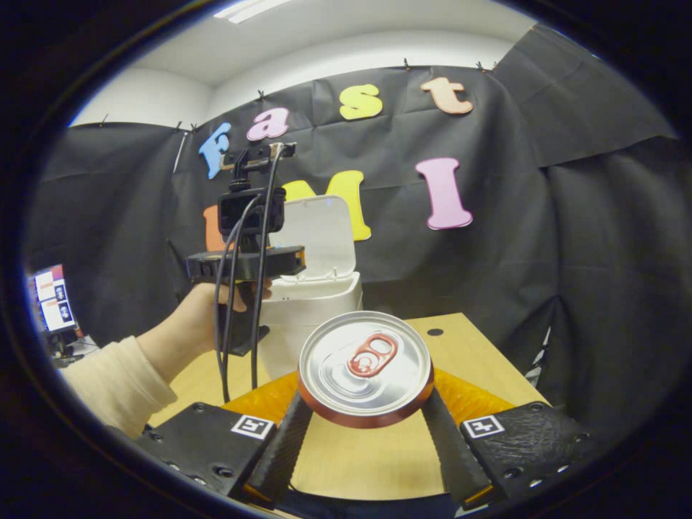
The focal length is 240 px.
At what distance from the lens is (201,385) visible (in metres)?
0.402

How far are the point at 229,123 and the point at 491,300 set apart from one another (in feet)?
5.131

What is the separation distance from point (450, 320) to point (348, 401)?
0.713m

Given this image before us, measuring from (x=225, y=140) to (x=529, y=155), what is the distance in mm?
1393

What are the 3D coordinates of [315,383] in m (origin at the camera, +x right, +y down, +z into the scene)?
(-0.015, 0.063, 0.090)

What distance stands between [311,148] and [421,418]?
40.08 inches

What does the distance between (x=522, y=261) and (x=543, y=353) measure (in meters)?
0.522

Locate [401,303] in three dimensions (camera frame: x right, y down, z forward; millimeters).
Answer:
(200, 178, 803)

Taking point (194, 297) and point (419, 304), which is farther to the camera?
point (419, 304)

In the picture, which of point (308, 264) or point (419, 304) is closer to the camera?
point (308, 264)

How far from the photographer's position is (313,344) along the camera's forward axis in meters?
0.106

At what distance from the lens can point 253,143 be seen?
0.892m

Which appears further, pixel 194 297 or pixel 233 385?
pixel 233 385

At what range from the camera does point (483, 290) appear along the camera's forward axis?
720 millimetres

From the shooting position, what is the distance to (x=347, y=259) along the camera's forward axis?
48.0cm

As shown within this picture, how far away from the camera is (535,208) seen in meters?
0.615

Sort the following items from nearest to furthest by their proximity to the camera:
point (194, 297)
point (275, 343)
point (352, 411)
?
point (352, 411) < point (194, 297) < point (275, 343)

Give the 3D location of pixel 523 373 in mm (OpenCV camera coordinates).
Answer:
(796, 590, 690)

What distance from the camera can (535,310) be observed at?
651 millimetres

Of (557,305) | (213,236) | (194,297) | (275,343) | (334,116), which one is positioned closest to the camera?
(194,297)

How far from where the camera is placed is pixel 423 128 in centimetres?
71.7

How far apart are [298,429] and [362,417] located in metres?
0.031

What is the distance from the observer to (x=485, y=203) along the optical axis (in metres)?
0.680
